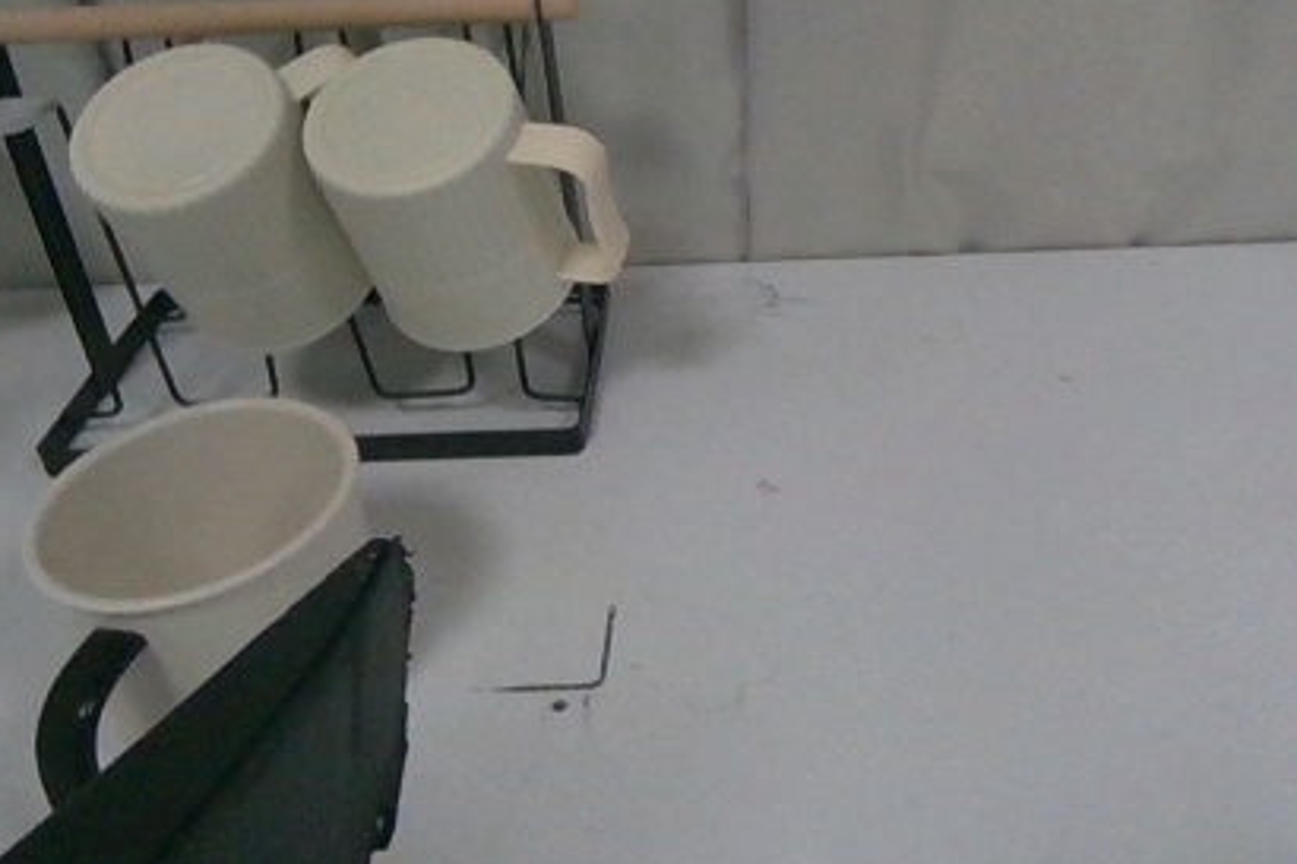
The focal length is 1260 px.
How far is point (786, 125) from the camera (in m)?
0.592
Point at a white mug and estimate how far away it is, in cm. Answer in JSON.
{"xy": [194, 523], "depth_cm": 41.3}
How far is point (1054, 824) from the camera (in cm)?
36.9
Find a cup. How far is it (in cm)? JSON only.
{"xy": [434, 166], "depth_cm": 42.4}
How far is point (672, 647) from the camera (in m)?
0.430
